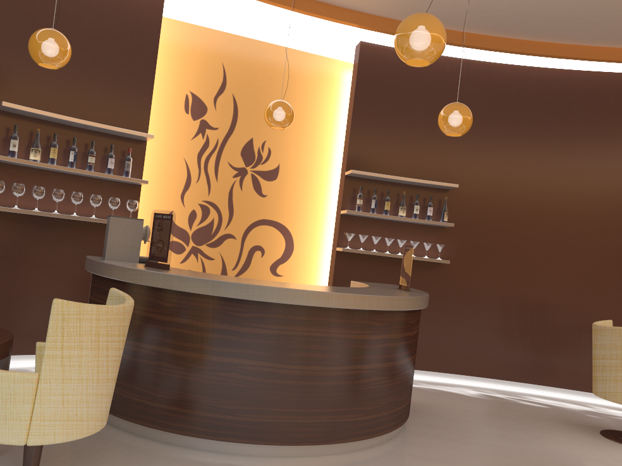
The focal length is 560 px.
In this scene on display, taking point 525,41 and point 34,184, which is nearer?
point 34,184

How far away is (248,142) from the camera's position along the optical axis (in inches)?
267

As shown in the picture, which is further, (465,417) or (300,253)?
(300,253)

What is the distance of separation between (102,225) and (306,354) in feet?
9.27

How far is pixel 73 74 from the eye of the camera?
522 cm

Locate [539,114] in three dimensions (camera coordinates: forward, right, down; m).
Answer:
(6.58, 2.68, -1.39)

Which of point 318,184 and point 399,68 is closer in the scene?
point 399,68

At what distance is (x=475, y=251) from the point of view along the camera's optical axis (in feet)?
21.5

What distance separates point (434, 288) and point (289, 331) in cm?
335

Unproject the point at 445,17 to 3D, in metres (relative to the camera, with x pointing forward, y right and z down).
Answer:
(6.04, 1.44, -2.32)

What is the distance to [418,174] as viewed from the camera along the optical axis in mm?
6552

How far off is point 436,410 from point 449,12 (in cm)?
405

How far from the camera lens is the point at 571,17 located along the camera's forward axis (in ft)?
18.7

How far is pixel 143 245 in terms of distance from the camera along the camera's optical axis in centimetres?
638

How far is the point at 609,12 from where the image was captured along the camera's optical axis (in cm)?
551

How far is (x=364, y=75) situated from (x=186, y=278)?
3847 mm

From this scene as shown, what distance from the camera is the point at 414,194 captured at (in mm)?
6545

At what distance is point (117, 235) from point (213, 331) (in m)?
1.26

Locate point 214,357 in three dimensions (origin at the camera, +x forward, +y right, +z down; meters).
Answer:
(3.55, -0.61, 0.79)

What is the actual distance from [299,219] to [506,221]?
97.7 inches

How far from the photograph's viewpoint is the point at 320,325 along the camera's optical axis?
3.66m
